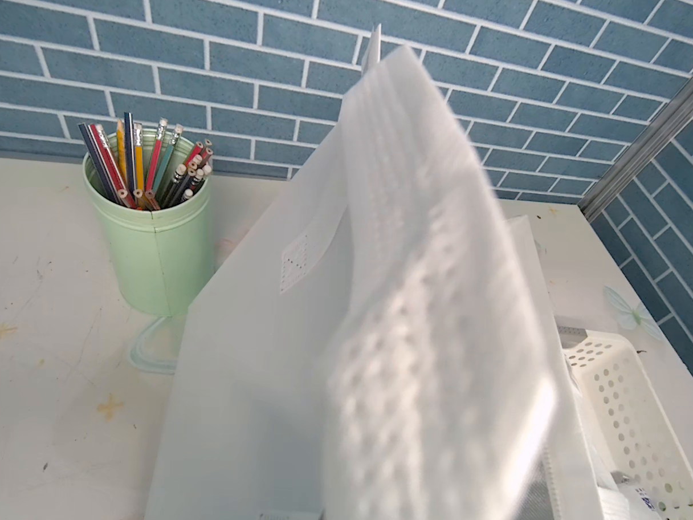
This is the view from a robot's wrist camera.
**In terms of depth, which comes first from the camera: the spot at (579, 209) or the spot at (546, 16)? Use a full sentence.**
Between the spot at (579, 209) and the spot at (546, 16), the one more in the foreground is the spot at (546, 16).

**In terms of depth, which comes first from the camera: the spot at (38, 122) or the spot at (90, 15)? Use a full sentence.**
Between the spot at (38, 122) and the spot at (90, 15), the one more in the foreground is the spot at (90, 15).

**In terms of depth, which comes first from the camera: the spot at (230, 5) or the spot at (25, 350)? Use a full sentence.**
Between the spot at (230, 5) and the spot at (25, 350), the one more in the foreground is the spot at (25, 350).

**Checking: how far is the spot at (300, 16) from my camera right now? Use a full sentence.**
The spot at (300, 16) has a depth from the camera of 48.0 centimeters.

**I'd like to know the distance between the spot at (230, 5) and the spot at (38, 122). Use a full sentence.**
The Euclidean distance from the spot at (230, 5) to the spot at (38, 122) measures 30.0 centimeters.

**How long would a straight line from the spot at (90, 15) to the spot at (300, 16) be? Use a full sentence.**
The vector from the spot at (90, 15) to the spot at (300, 16) has a length of 23.3 centimeters.

